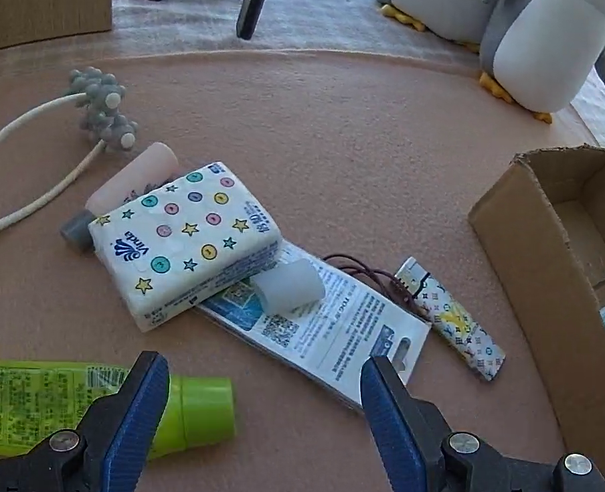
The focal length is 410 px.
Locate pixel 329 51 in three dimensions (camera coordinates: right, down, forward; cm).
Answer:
(2.6, -16.7, 32.7)

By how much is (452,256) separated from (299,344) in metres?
0.12

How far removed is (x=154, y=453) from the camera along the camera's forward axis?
137mm

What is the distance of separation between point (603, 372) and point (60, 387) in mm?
266

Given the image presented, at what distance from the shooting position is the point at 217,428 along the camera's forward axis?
14.2cm

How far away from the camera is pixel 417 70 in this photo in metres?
0.36

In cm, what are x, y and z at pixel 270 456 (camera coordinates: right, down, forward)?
(-1.2, 9.1, 16.2)

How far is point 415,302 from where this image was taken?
0.21 metres

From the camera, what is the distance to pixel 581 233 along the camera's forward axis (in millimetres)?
298

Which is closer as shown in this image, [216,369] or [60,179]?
[216,369]

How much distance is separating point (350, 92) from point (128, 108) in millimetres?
166

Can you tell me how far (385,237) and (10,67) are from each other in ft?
0.99

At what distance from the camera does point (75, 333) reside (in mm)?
164

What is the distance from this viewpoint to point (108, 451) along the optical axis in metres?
0.07

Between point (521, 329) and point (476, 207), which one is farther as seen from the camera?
point (476, 207)

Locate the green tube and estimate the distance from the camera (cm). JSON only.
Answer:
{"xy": [9, 401], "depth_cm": 13.1}

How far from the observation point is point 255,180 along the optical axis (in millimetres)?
235

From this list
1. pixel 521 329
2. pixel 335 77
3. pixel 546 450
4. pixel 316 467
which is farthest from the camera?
pixel 335 77
